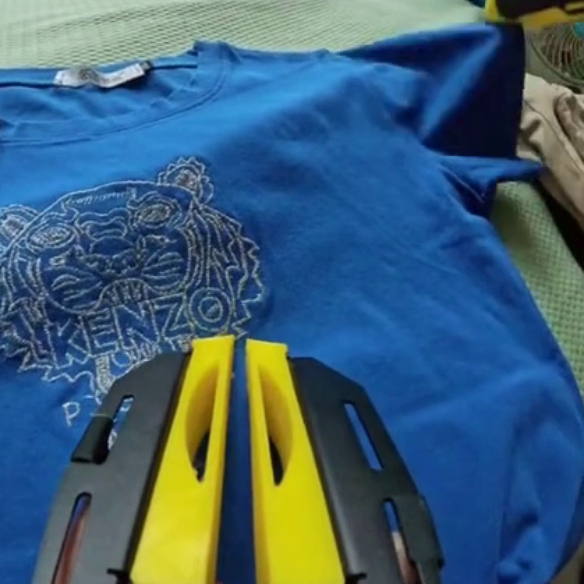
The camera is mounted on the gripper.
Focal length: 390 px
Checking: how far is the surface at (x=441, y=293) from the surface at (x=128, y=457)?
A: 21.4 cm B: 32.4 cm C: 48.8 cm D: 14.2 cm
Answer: A
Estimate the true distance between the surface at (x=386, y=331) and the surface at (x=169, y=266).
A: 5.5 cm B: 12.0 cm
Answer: B
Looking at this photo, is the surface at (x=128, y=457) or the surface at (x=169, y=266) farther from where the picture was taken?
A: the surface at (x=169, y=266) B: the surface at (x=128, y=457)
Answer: A
